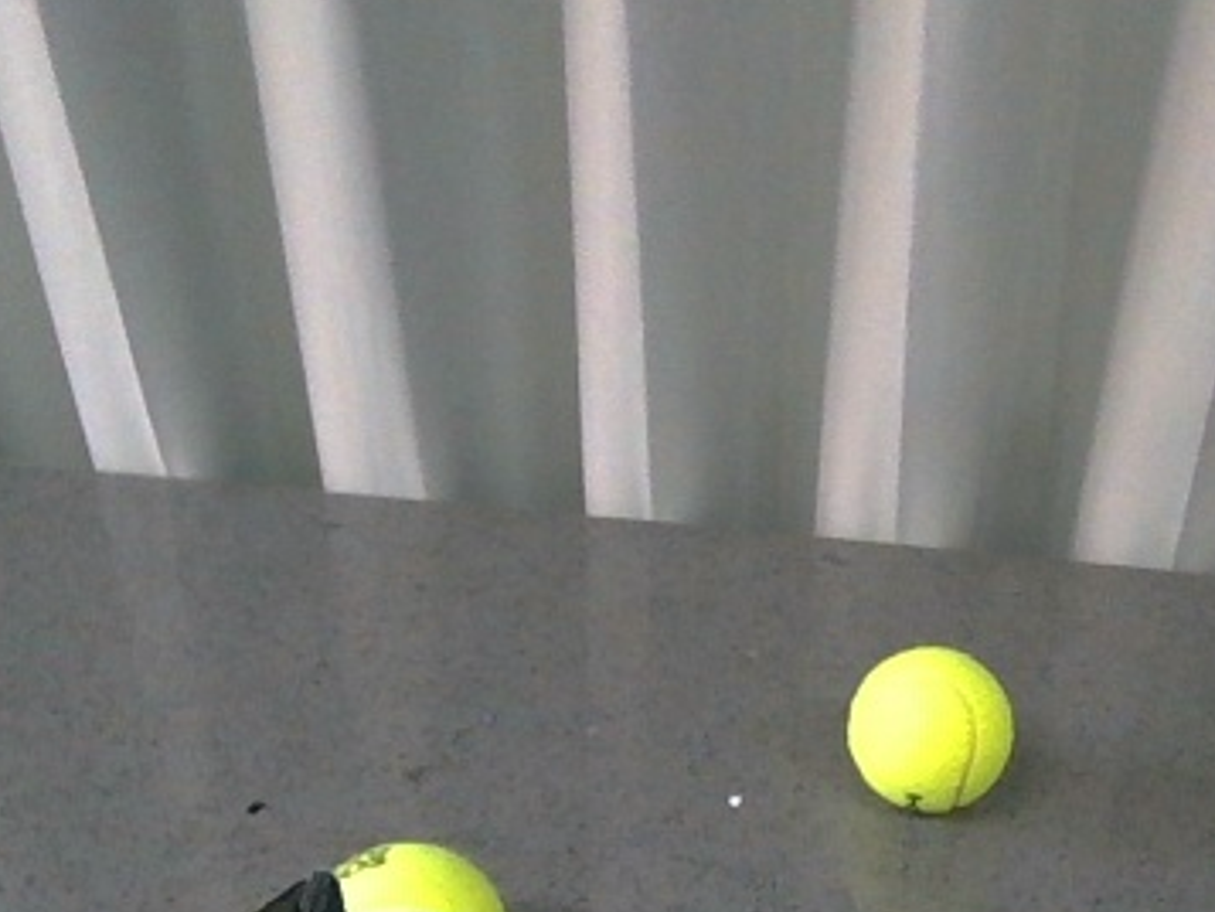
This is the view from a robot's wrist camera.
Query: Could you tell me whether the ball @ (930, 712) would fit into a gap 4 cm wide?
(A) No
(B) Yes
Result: A
